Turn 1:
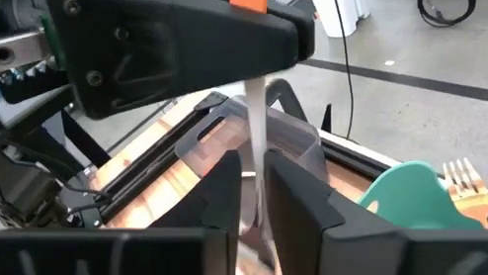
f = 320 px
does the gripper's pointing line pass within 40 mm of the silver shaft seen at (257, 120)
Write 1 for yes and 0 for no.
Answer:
1
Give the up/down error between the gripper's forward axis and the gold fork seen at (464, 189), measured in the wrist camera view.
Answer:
down by 106 mm
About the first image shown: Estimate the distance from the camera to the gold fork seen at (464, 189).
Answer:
271 mm
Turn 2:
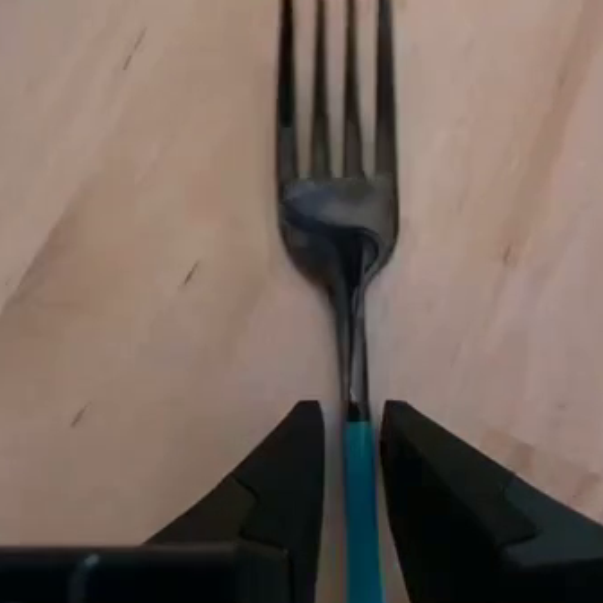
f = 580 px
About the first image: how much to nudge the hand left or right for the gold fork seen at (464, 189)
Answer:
right by 195 mm
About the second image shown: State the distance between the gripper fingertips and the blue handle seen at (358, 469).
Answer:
14 mm
